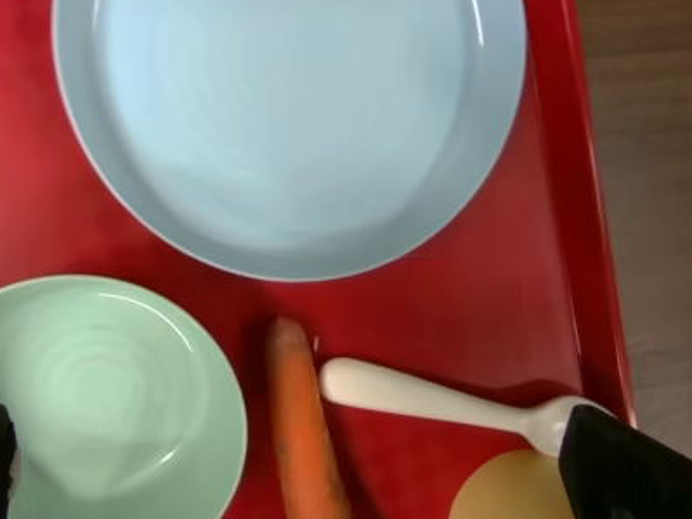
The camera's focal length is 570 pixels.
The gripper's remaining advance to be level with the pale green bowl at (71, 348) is 11.9cm.
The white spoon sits 16.1cm from the gripper's fingertips.
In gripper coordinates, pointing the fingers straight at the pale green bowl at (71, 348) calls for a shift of 9.3cm left and 7.4cm down.
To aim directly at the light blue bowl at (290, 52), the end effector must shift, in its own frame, up.
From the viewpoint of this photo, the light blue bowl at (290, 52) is 23.5cm away.
